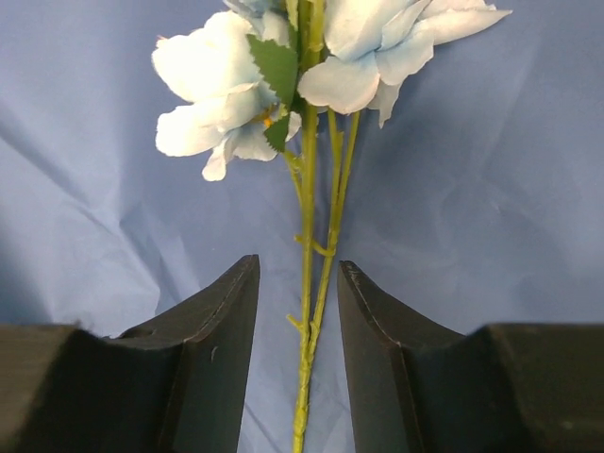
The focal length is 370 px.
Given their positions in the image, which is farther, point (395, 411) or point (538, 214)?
point (538, 214)

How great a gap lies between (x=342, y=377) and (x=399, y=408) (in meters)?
0.145

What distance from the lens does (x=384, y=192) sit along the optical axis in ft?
0.522

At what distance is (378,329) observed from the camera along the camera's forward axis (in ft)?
0.264

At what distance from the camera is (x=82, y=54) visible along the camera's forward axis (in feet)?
0.678

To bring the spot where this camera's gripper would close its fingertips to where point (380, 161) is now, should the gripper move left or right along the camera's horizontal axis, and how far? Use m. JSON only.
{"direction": "right", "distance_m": 0.036}

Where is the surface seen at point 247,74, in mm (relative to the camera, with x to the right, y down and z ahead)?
(-20, -54, 131)

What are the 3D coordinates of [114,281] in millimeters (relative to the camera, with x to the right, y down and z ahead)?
(-132, 39, 257)

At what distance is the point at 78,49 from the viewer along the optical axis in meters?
0.206

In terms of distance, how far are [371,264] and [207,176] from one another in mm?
83

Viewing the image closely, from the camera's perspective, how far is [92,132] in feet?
0.731

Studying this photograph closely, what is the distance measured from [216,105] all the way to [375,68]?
5.7 cm

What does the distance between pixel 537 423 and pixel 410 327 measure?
0.052 metres

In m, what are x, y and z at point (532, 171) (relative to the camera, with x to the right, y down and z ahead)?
(0.081, -0.019, 0.130)

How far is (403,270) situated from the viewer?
164mm

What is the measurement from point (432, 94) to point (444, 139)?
0.68 inches

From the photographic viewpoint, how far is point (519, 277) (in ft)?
0.458

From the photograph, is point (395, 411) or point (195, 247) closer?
point (395, 411)

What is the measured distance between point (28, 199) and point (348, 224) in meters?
0.209

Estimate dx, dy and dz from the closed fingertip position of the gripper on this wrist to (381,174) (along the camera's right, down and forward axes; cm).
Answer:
(3.6, -4.0, 0.8)

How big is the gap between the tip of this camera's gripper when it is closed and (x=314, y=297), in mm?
44

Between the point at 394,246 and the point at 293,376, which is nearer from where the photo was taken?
the point at 394,246

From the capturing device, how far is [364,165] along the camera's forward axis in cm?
16.0

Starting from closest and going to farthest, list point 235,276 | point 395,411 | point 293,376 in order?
point 395,411, point 235,276, point 293,376

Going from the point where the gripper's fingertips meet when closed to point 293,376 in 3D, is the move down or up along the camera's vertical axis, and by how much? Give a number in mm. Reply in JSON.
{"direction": "down", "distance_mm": 69}

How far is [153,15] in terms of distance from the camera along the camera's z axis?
190 millimetres

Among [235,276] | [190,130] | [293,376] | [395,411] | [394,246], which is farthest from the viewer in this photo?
[293,376]
